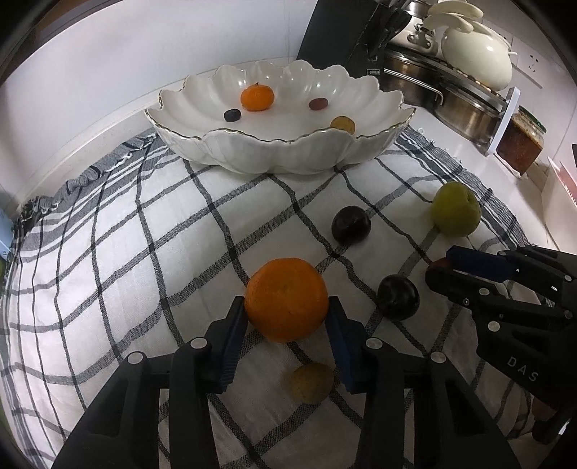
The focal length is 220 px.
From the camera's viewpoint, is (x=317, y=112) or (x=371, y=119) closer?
(x=371, y=119)

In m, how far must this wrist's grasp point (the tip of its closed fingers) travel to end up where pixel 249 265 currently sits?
0.036

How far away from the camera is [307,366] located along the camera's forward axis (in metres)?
0.100

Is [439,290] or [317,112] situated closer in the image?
[439,290]

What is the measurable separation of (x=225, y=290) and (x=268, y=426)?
8.8 centimetres

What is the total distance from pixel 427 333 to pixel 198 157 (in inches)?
8.40

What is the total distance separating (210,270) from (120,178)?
19.1 cm

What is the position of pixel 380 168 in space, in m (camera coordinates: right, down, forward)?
(0.099, -0.080, 0.207)

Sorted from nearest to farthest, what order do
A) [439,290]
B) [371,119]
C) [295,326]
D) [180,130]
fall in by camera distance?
[295,326] < [439,290] < [180,130] < [371,119]

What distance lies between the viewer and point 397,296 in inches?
4.44

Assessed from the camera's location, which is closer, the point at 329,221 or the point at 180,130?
the point at 329,221

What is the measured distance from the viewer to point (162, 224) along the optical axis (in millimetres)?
166

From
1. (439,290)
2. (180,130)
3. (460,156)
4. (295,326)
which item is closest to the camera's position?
(295,326)

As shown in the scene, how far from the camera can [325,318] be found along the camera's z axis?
10.8cm

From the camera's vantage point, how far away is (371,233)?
16.1 centimetres

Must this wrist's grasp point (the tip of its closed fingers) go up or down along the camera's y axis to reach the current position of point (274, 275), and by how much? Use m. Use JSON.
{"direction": "up", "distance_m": 0.021}

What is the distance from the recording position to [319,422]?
0.092 m

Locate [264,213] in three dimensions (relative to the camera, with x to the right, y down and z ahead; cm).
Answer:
(-1.6, -2.5, 17.1)

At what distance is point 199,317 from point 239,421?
68 mm

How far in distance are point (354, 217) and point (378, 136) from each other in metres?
0.061

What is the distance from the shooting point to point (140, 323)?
12.0cm

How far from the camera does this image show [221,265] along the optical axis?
0.479 feet

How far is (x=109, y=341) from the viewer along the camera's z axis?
10.9 centimetres

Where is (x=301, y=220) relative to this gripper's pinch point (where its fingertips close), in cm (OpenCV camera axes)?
(1.2, -5.3, 3.7)

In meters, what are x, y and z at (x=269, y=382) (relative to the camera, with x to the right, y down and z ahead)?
(-0.009, 0.076, 0.106)

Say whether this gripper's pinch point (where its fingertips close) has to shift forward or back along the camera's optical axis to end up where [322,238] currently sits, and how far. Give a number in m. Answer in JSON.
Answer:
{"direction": "forward", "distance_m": 0.028}

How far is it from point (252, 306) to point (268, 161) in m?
0.098
